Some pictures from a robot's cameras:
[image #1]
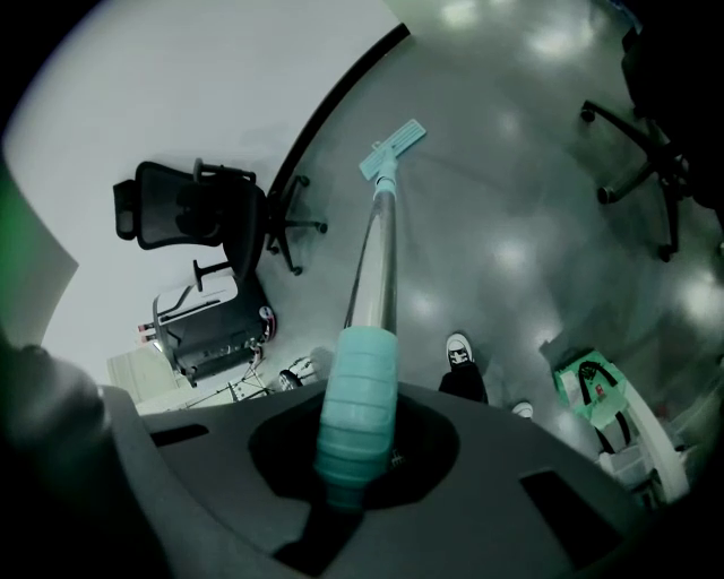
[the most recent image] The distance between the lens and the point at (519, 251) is 49.3 cm.
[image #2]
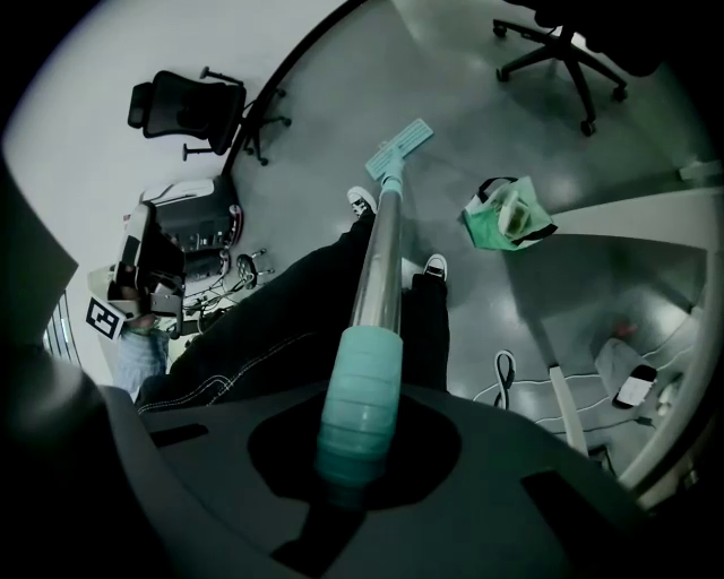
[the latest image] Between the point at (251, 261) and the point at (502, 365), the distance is 191.9 cm.
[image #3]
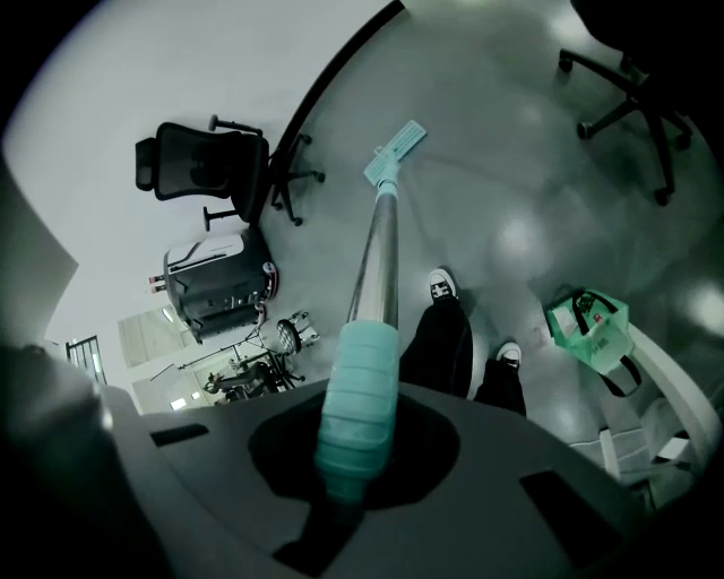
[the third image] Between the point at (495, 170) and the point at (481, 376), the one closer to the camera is the point at (495, 170).
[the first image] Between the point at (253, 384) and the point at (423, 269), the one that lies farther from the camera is the point at (253, 384).
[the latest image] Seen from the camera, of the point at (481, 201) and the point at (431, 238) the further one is the point at (431, 238).
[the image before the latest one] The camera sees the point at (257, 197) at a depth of 132.9 cm.
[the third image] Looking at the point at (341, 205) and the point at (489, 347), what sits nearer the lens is the point at (489, 347).
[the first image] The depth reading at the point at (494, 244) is 54.4 cm.
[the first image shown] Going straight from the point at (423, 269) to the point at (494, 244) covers 30.7 cm.
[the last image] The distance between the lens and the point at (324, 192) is 102.8 cm.
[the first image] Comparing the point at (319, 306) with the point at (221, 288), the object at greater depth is the point at (221, 288).
